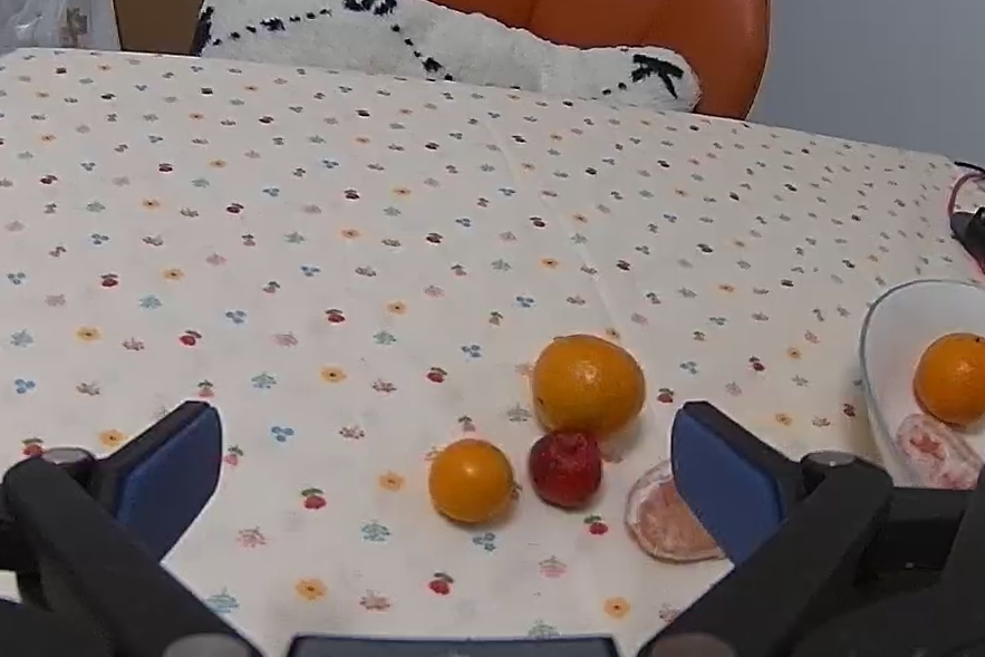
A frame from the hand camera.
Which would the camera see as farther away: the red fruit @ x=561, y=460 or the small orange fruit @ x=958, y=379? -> The small orange fruit.
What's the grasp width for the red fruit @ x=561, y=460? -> 2 cm.
